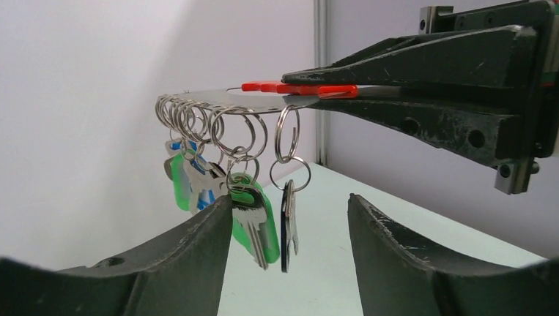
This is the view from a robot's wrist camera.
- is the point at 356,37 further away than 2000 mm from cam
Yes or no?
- no
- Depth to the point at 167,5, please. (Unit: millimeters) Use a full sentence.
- From the viewpoint of this photo, the point at 167,5 is 588 mm away.
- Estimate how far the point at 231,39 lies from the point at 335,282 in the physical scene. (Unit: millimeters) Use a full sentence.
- Taking depth into account, the point at 335,282 and the point at 231,39 are 549 mm apart.
